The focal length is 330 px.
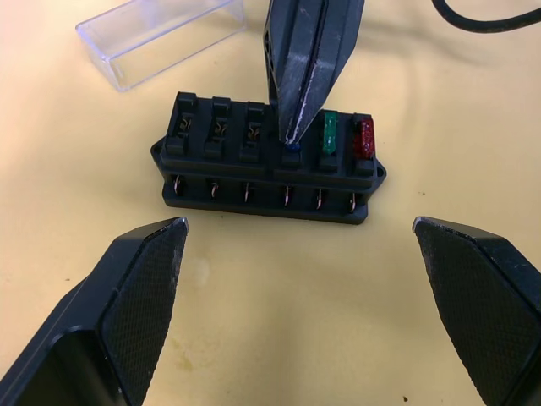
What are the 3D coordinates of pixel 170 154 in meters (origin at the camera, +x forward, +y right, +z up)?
(0.132, -0.040, 0.019)

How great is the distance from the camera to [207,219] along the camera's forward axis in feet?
0.48

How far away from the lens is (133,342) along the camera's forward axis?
0.212ft

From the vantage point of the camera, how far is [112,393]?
61mm

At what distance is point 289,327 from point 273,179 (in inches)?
2.27

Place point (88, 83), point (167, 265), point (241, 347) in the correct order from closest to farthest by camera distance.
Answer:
point (167, 265)
point (241, 347)
point (88, 83)

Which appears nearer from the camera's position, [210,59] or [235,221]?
[235,221]

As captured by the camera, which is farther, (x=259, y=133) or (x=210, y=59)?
(x=210, y=59)

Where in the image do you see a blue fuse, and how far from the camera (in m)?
(292, 145), 0.127 m

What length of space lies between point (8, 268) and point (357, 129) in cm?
15.3

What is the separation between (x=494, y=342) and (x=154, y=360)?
0.07 m

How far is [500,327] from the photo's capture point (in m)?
0.07

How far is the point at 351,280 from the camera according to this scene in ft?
0.44

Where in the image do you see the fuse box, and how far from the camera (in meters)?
(266, 170), 0.131 meters

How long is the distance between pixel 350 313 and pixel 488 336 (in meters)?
0.06

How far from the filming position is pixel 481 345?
2.72 inches

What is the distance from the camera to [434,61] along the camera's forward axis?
7.67 inches

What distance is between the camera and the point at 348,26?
0.11 m

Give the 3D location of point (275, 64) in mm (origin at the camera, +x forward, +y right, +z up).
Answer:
(112, 2, 46)
